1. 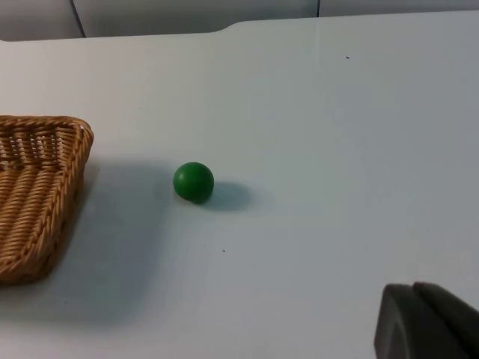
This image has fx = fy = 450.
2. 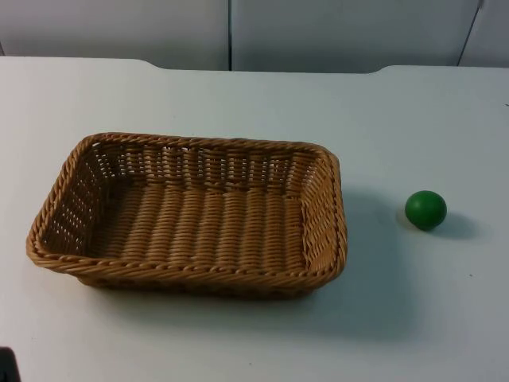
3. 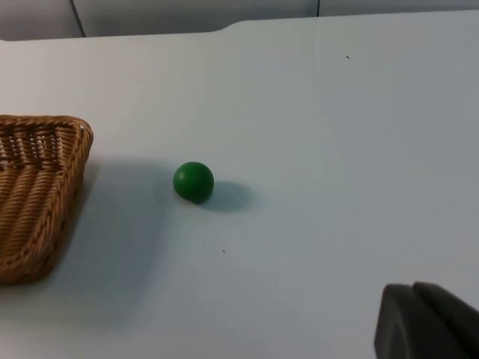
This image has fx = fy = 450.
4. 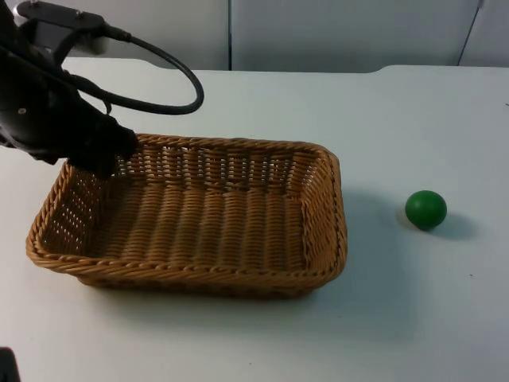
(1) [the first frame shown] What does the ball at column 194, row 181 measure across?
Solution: Approx. 4.4 centimeters
